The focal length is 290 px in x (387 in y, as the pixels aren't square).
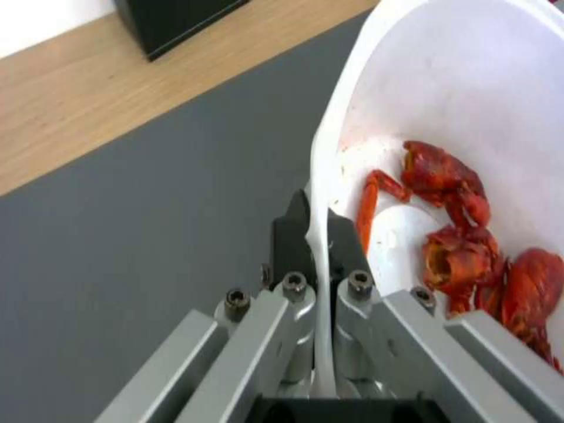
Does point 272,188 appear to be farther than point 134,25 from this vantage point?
No

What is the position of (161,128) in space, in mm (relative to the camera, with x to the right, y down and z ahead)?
(-161, -83, 382)

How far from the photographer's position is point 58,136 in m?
0.392

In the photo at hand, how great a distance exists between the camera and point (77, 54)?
18.39 inches

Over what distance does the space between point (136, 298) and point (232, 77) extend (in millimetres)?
256

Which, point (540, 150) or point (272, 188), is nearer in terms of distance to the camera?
point (540, 150)

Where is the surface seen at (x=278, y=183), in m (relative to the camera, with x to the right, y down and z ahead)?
(-0.004, -0.025, 0.338)

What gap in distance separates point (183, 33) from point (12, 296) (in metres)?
0.343

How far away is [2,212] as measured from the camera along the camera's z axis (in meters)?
0.342

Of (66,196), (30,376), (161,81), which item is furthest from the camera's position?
(161,81)

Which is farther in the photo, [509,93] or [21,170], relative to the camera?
[21,170]

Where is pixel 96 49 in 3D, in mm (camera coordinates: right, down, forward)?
(-310, -203, 471)

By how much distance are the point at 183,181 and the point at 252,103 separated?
0.123m

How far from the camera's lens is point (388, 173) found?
0.732 ft

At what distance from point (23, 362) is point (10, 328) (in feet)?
0.118

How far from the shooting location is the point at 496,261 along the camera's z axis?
0.204m

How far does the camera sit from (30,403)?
0.852 feet

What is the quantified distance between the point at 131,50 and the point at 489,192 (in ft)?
1.672

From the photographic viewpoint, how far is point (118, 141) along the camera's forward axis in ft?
1.236

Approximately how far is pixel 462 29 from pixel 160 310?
305 millimetres

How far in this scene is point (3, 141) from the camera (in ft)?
1.290

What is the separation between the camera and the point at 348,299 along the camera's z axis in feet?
0.324

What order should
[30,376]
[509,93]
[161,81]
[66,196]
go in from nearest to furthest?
1. [509,93]
2. [30,376]
3. [66,196]
4. [161,81]
